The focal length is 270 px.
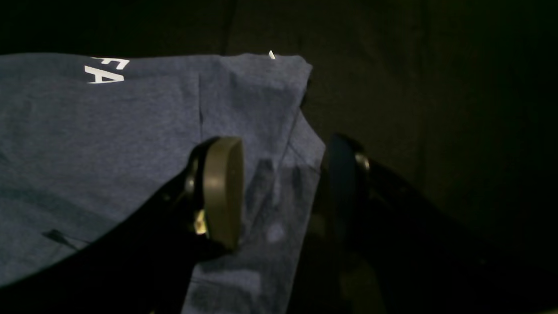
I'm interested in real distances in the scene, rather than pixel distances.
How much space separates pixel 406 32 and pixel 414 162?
0.542 feet

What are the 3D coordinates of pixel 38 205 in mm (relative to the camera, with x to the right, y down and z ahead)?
(-193, 39, 221)

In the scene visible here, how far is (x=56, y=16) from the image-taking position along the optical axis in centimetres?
27.7

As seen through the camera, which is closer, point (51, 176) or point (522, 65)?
point (51, 176)

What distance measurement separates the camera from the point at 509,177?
0.952 ft

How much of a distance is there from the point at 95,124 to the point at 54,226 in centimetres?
8.9

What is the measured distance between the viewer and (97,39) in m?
0.275

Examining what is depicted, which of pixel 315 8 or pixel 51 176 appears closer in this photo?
pixel 51 176

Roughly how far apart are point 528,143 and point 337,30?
0.832 feet

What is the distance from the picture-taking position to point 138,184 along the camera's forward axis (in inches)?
9.27

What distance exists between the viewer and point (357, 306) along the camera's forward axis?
0.759 feet

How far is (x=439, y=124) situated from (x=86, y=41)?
0.376m

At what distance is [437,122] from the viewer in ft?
0.977

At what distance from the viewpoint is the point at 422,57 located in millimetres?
322

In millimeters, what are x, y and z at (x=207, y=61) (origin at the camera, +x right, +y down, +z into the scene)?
(-67, -90, 263)

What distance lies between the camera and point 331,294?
0.760 ft

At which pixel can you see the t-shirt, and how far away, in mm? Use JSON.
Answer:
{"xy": [86, 128], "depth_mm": 243}

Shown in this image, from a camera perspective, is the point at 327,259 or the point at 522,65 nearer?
the point at 327,259
